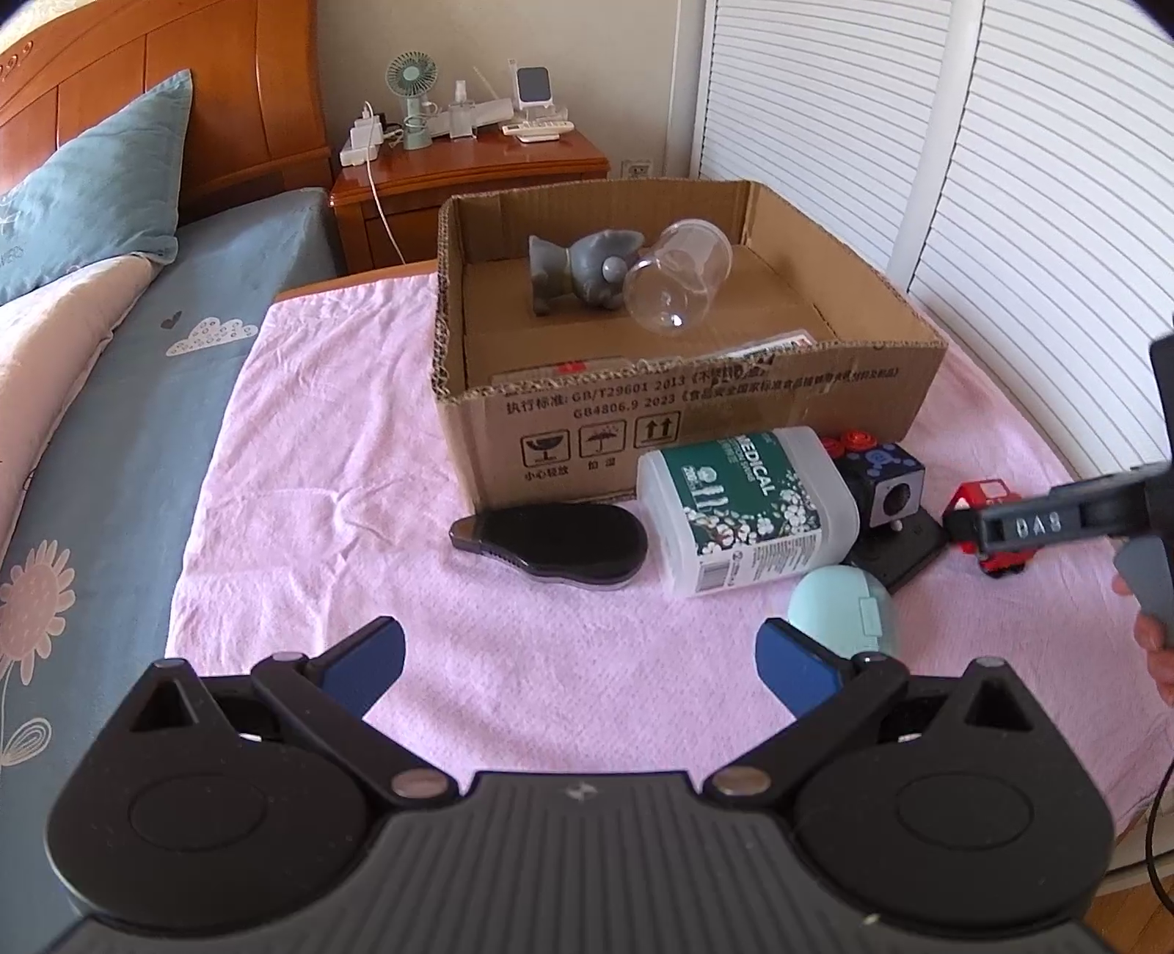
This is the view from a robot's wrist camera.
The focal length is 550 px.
1. Distance between the black oval case seen at (551, 544) and the white medical bottle seen at (742, 510) please
[centimeters] A rough figure will do.
~8 centimetres
2. Which is nearer in depth, the cardboard box or the wooden nightstand?
the cardboard box
3. What is the maximum extent of the black oval case (centimeters)? A rough figure will do.
~9 centimetres
